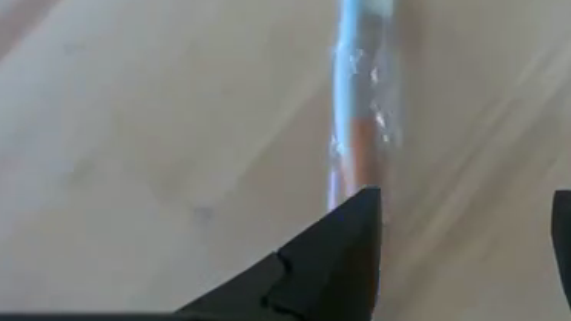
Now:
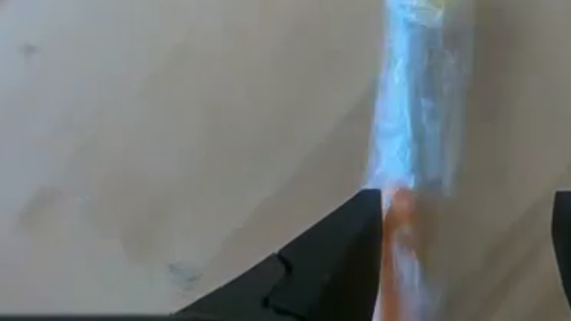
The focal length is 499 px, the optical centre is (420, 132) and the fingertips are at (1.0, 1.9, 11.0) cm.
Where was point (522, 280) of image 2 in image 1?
[448, 197]
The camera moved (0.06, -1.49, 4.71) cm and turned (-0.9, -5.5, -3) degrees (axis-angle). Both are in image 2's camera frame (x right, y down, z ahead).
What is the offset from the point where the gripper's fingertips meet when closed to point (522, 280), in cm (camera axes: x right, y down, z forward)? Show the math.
In image 1: (448, 197)
Lens distortion: small
With the camera's turn undone = (448, 197) rotated by (0.9, 5.5, 3) degrees = (493, 192)
Parallax in y = 192 - 280 = -88 px
Pixels from centre = 192 - 132 = 60 px
Depth = (focal length * move down - pixels from centre * move ahead) / parallax = (499 * (-1.49) - 60 * 4.71) / (-88) = (-743.51 - 282.6) / (-88) = -1026.11 / (-88) = 11.7 cm
Right of the camera = (x - centre x) * depth / focal length = (522 - 420) * 11.7 / 499 = 2.4 cm
Down from the camera = (y - centre y) * depth / focal length = (280 - 132) * 11.7 / 499 = 3.5 cm
Offset = (right, down, depth) - fingertips = (2.4, 3.5, 11.7) - (1.0, 1.9, 11.0) = (1.4, 1.6, 0.7) cm
If I closed now, would that point be between the fingertips? maybe
